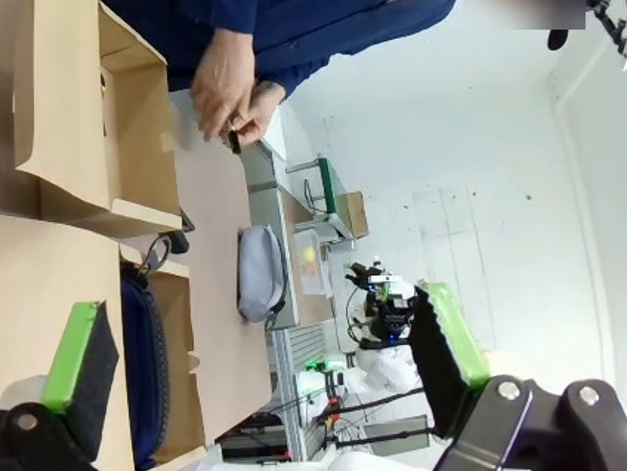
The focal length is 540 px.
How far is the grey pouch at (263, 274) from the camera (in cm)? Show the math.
True size ≈ 21.0 cm
Edges: (263, 227), (263, 320)
Apparent size = 320 - 227 = 93 px
Distance from the camera = focal length · true size / apparent size = 540 · 21.0 / 93 = 121.9 cm
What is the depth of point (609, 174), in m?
2.967
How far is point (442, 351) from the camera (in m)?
0.111
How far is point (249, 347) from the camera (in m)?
1.094
